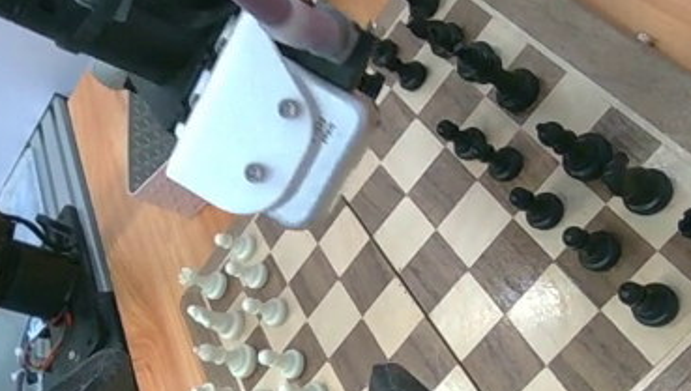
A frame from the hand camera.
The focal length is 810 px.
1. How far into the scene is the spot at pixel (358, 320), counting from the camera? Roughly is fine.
16 in.
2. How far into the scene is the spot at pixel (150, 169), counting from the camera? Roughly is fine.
24 in.
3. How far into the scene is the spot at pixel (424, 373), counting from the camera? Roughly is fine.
14 in.
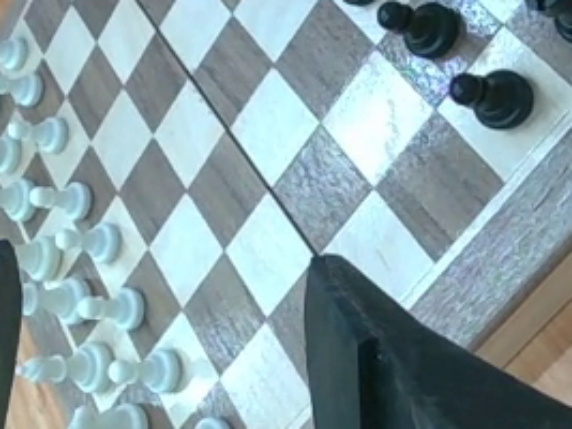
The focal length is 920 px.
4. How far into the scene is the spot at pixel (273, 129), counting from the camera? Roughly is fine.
12 in.
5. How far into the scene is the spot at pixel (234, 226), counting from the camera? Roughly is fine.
12 in.
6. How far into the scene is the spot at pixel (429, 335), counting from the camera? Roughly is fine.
4 in.
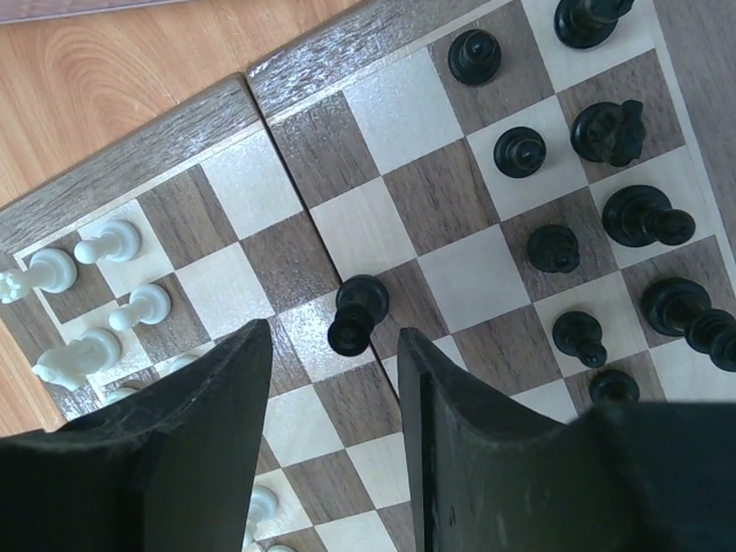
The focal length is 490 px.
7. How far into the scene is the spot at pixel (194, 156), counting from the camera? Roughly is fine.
7 in.
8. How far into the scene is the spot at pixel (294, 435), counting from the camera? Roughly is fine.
8 in.
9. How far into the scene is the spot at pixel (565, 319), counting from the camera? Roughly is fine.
7 in.
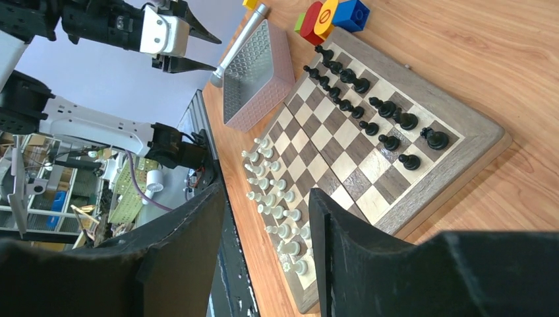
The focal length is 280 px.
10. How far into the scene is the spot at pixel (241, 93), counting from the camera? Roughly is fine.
26 in.
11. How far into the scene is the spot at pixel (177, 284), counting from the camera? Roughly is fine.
3 in.
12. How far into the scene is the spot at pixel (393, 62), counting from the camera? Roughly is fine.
13 in.
